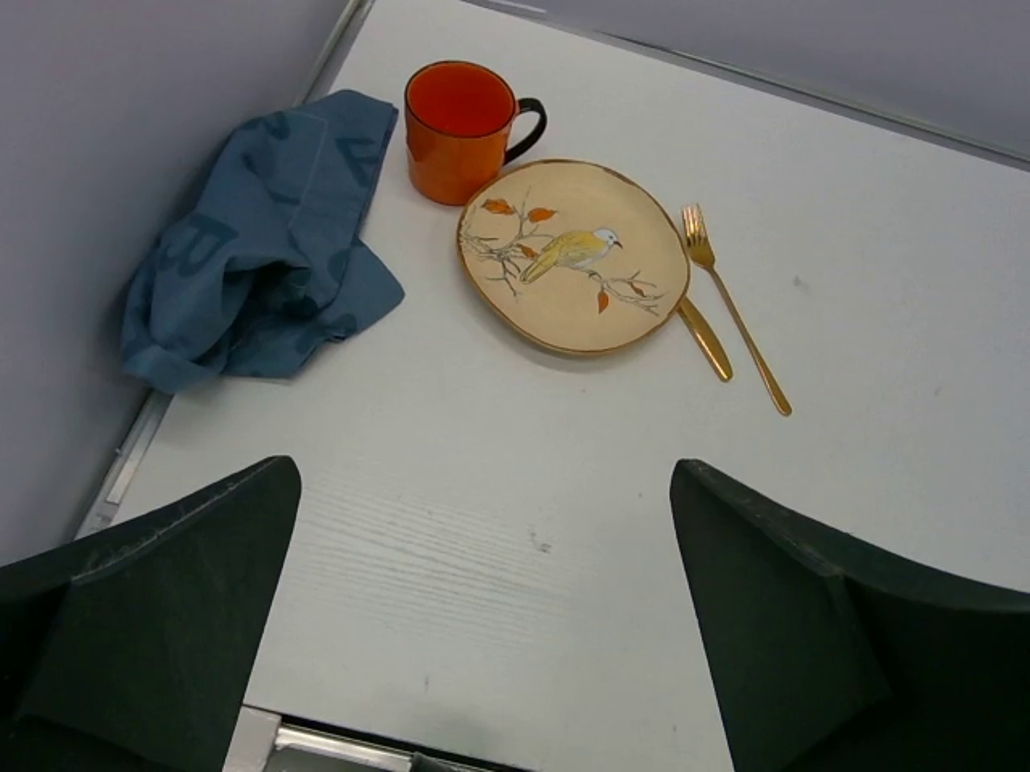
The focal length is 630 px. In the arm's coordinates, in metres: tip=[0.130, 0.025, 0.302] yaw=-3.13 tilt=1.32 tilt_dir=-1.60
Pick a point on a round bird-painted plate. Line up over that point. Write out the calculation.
Round bird-painted plate: pixel (570, 250)
Where the gripper would land: (430, 609)
Offset right in the picture ≈ 0.104 m
Offset up in the picture ≈ 0.301 m
Picture right, in the arm's axes = (cos(yaw), sin(yaw)) = (cos(-3.13), sin(-3.13)) = (-1.000, -0.012)
Picture up, in the arm's axes = (-sin(yaw), cos(yaw)) = (0.012, -1.000)
Move = offset right · picture right + offset up · picture up = 0.104 · (-1.000, -0.012) + 0.301 · (0.012, -1.000) = (-0.100, -0.302) m
Target = tip + move = (0.130, 0.025) + (-0.100, -0.302) = (0.030, -0.277) m
Length of the move = √((-0.100)² + (-0.302)²) = 0.318 m
Lined up before the move (within 0.02 m)? 0.318 ≥ 0.02, so no
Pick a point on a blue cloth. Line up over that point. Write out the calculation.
Blue cloth: pixel (242, 304)
Where the gripper would land: (430, 609)
Offset right in the picture ≈ -0.152 m
Offset up in the picture ≈ 0.210 m
Picture right, in the arm's axes = (cos(yaw), sin(yaw)) = (cos(-3.13), sin(-3.13)) = (-1.000, -0.012)
Picture up, in the arm's axes = (-sin(yaw), cos(yaw)) = (0.012, -1.000)
Move = offset right · picture right + offset up · picture up = -0.152 · (-1.000, -0.012) + 0.210 · (0.012, -1.000) = (0.155, -0.208) m
Target = tip + move = (0.130, 0.025) + (0.155, -0.208) = (0.285, -0.183) m
Length of the move = √(0.155² + (-0.208)²) = 0.259 m
Lined up before the move (within 0.02 m)? 0.259 ≥ 0.02, so no
